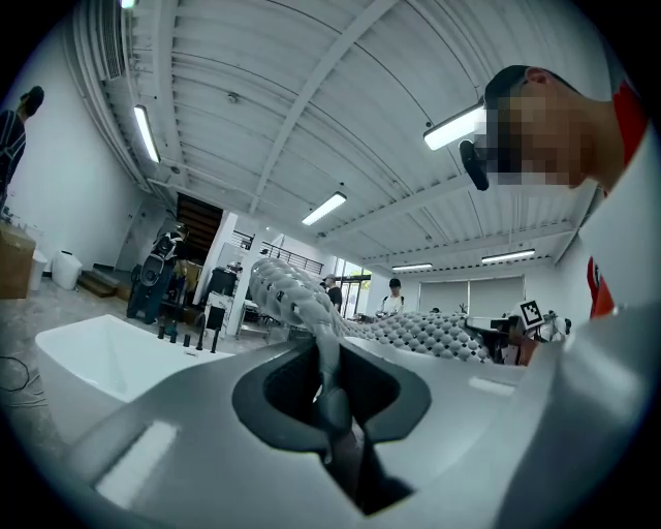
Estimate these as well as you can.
range to the spot at (202,193): 320 cm
depth reading for the spot at (241,188): 319 cm
camera proximity the spot at (286,253) vs the spot at (227,199): the spot at (227,199)
